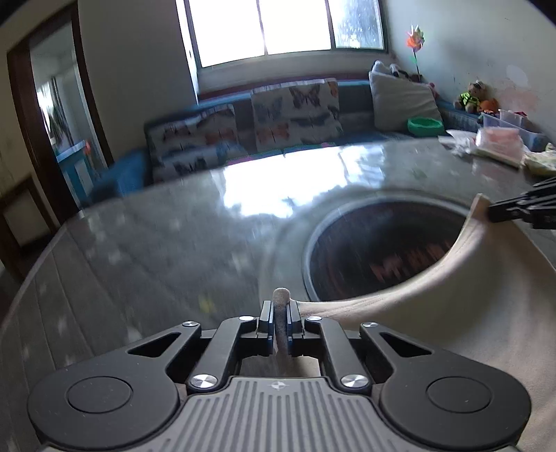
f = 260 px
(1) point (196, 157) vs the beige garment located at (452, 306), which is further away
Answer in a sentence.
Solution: Depth comparison of point (196, 157) and the beige garment located at (452, 306): the farther is point (196, 157).
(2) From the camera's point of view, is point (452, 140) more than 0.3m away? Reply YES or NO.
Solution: YES
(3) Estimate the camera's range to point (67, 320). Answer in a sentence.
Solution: The z-distance from the camera to point (67, 320) is 0.224m.
